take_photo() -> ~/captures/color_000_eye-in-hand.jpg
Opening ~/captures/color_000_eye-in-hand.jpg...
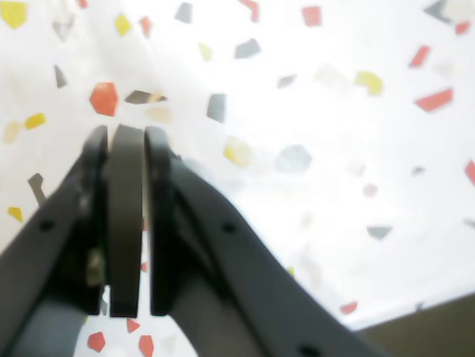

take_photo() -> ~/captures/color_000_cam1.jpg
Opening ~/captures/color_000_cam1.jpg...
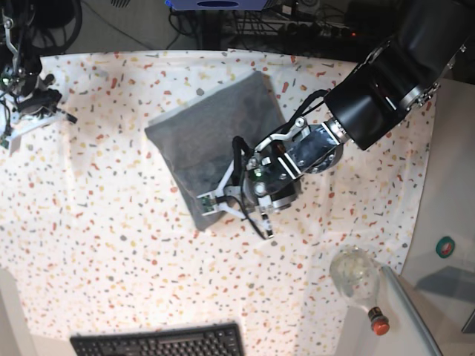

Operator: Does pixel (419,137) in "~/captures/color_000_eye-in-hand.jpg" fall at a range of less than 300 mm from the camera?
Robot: Yes.
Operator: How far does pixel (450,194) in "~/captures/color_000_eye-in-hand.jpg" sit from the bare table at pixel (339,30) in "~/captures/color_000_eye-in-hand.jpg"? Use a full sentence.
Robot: The distance from the bare table at pixel (339,30) in "~/captures/color_000_eye-in-hand.jpg" to pixel (450,194) in "~/captures/color_000_eye-in-hand.jpg" is 82 mm.
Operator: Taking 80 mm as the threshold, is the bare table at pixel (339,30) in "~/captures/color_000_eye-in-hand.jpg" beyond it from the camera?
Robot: Yes.
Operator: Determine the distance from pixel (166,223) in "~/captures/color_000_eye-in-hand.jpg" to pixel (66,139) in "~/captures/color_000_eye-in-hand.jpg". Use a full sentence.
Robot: The estimated distance from pixel (66,139) in "~/captures/color_000_eye-in-hand.jpg" to pixel (166,223) in "~/captures/color_000_eye-in-hand.jpg" is 105 mm.
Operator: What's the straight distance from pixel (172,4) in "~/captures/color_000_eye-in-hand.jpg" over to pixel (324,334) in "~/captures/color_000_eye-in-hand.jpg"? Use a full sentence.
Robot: The estimated distance from pixel (324,334) in "~/captures/color_000_eye-in-hand.jpg" to pixel (172,4) in "~/captures/color_000_eye-in-hand.jpg" is 144 mm.
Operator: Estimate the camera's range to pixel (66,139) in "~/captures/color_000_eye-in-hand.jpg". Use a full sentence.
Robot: The camera sees pixel (66,139) in "~/captures/color_000_eye-in-hand.jpg" at a depth of 174 mm.
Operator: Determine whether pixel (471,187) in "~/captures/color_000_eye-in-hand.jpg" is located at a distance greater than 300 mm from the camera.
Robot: No.
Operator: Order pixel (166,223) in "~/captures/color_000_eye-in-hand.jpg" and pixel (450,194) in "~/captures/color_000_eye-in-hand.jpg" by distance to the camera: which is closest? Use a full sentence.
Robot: Measured from the camera, the closer of pixel (166,223) in "~/captures/color_000_eye-in-hand.jpg" and pixel (450,194) in "~/captures/color_000_eye-in-hand.jpg" is pixel (166,223) in "~/captures/color_000_eye-in-hand.jpg".
